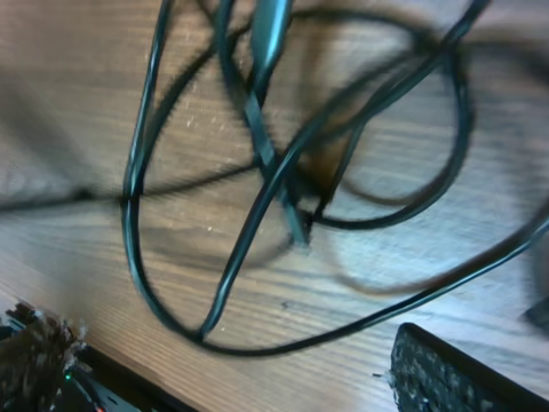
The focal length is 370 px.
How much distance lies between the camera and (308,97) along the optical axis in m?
0.162

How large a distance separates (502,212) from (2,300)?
574 mm

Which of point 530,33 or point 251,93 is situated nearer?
point 530,33

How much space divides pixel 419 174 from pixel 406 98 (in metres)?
0.031

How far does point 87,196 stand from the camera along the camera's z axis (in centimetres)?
26.8

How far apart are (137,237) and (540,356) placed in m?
0.233

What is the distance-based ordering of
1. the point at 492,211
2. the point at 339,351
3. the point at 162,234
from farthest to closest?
the point at 162,234 > the point at 339,351 > the point at 492,211

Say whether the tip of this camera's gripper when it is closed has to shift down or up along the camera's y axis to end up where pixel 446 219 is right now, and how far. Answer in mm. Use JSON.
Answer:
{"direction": "up", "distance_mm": 29}

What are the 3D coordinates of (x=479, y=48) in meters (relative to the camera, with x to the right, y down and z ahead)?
(0.068, -0.052, 0.130)

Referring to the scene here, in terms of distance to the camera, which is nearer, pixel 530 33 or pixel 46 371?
pixel 46 371

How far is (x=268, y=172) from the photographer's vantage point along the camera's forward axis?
187mm

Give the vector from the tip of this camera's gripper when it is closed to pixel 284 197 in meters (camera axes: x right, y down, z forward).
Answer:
(0.015, -0.039, 0.095)

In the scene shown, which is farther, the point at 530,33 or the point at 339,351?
the point at 339,351

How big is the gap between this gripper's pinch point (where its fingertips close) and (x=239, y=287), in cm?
14.2

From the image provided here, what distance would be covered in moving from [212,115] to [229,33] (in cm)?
4.0

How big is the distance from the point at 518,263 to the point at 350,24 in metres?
0.113

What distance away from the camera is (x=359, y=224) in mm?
178

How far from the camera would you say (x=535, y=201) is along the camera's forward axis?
14.3 cm

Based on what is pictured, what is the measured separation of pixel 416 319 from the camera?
0.613 feet

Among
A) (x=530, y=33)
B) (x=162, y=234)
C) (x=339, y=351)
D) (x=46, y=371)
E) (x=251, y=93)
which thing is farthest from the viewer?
(x=162, y=234)

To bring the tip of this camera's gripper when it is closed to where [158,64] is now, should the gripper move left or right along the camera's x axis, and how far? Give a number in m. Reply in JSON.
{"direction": "left", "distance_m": 0.050}

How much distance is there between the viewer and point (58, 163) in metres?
0.267

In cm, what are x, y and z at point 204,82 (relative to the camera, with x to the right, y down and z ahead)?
(-3.5, -6.1, 18.1)

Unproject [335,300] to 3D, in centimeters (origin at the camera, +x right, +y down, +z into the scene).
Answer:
(3.2, 5.1, 20.4)

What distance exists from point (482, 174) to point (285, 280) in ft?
0.369

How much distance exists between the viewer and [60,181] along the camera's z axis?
0.277 meters

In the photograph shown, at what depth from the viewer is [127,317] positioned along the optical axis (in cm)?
32.0
